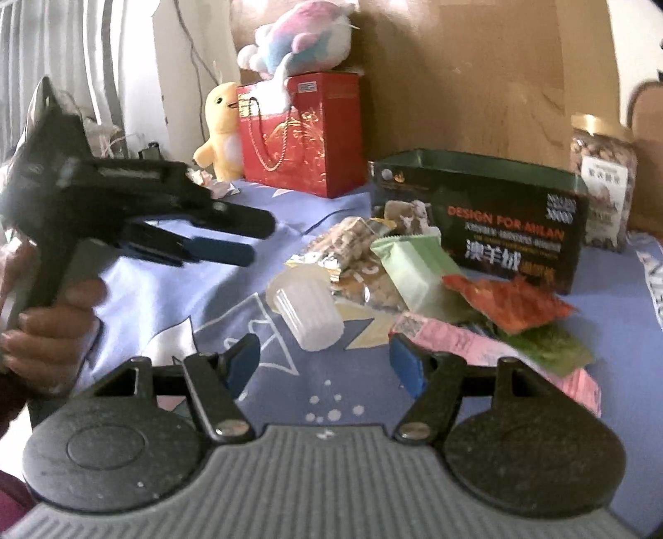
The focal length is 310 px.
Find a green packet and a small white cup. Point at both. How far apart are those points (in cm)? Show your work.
Green packet: pixel (415, 263), depth ≈ 20.8 cm
Small white cup: pixel (300, 292), depth ≈ 17.8 cm
Gap across the image ≈ 7.8 cm
Depth gap = 20.8 − 17.8 = 3.0 cm
Distance = √(gap across the image² + depth gap²) = √(7.8² + 3.0²) = 8.4 cm
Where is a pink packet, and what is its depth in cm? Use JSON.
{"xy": [436, 336], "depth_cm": 15.6}
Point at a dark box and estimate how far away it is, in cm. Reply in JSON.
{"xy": [507, 217], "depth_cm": 20.5}
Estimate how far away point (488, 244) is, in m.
0.225
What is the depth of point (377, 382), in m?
0.161
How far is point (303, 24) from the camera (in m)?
0.336
